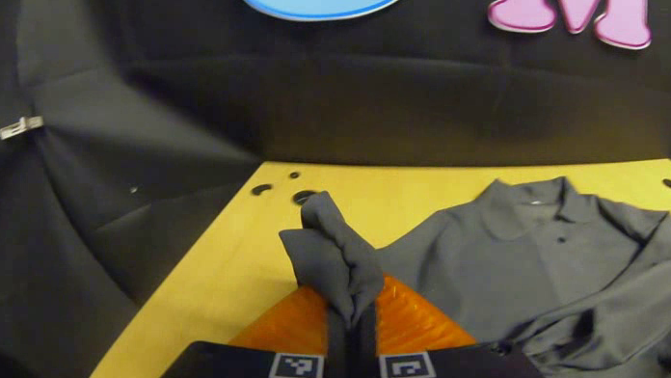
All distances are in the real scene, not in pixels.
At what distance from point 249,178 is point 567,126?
68.1 cm

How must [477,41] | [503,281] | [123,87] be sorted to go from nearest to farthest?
[503,281] < [477,41] < [123,87]

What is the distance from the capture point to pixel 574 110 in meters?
0.43

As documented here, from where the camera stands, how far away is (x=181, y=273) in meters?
0.39

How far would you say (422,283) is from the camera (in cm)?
36.0

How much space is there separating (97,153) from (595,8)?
3.249ft

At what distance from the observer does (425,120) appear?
519mm

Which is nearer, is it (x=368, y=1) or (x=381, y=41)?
(x=368, y=1)

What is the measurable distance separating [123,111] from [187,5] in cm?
27.8

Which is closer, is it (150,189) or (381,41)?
(381,41)

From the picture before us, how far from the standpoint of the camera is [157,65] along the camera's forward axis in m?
0.46

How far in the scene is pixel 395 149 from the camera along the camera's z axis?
1.907ft

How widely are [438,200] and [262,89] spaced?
37.9cm

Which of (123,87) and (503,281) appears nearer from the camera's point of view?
(503,281)

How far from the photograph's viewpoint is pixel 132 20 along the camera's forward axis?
0.40 metres

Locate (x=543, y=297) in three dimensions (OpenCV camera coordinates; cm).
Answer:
(24.3, 16.3, 29.1)

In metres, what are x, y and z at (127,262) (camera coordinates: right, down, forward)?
(-0.474, 0.217, 0.580)

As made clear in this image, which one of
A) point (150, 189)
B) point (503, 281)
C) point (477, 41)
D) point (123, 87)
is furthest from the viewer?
point (150, 189)

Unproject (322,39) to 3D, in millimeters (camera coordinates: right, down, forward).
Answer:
(-22, -259, 421)

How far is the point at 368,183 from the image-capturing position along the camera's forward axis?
583 mm

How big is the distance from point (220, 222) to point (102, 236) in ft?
1.07

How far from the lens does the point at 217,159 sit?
2.062 feet

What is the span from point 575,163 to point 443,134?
1.066ft
